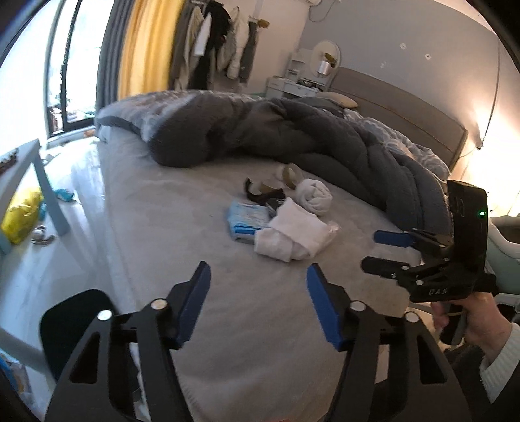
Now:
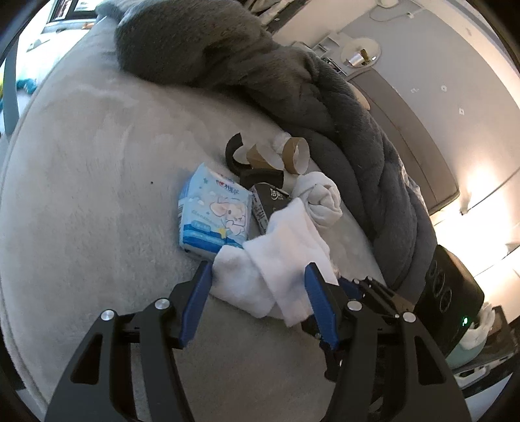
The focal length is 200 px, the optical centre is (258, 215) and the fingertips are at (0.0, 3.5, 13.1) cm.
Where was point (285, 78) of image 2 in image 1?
[263, 129]
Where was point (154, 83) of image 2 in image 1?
[186, 168]
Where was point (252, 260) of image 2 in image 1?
[274, 229]
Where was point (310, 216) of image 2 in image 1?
[310, 207]
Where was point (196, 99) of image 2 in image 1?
[216, 168]
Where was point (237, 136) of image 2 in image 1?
[248, 180]
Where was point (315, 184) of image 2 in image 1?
[305, 187]
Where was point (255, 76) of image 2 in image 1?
[244, 138]
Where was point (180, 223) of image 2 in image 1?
[231, 227]
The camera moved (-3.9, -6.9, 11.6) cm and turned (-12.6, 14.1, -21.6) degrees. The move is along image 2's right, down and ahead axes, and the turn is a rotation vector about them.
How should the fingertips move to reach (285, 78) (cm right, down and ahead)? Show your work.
Same point in image 1: (263, 129)
Lens distortion: too large to triangulate
Depth by eye: about 23.9 cm
Right of the camera: about 3.9 cm
Down from the camera: about -19.9 cm
From the fingertips = (right, down, depth) - fingertips = (3.9, -19.9, 23.9) - (0.0, 3.5, 13.1) = (3.9, -23.4, 10.8) cm
Between the fingers? no
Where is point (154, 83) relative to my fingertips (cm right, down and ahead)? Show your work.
Same point in image 1: (186, 168)
Lens distortion: too large to triangulate
Depth by eye: about 17.9 cm
Right of the camera: about -12.7 cm
Down from the camera: about -16.0 cm
From the fingertips = (right, down, depth) - fingertips = (-12.7, -16.0, 17.9) - (0.0, 3.5, 13.1) = (-12.7, -19.5, 4.8) cm
Between the fingers? no
